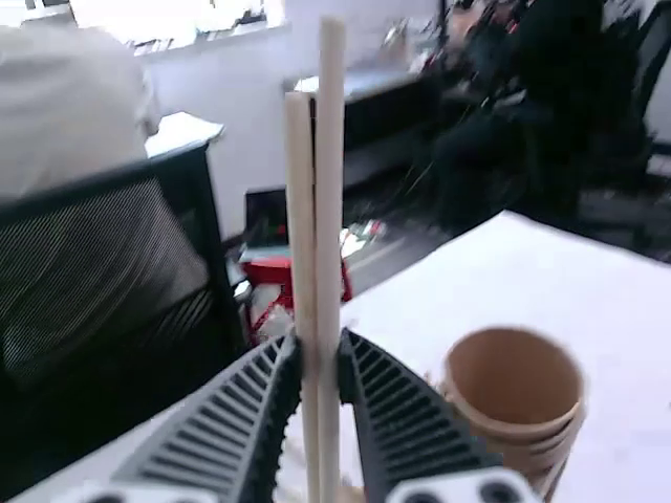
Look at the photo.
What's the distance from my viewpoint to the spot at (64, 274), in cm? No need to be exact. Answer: About 66 cm.
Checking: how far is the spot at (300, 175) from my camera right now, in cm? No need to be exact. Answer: About 12 cm.
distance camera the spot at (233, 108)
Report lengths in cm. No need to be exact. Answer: About 206 cm.
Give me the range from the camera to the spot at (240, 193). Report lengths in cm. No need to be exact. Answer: About 221 cm.
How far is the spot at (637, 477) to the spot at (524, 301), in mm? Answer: About 225 mm.
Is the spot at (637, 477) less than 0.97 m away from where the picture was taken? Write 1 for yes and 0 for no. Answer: 1
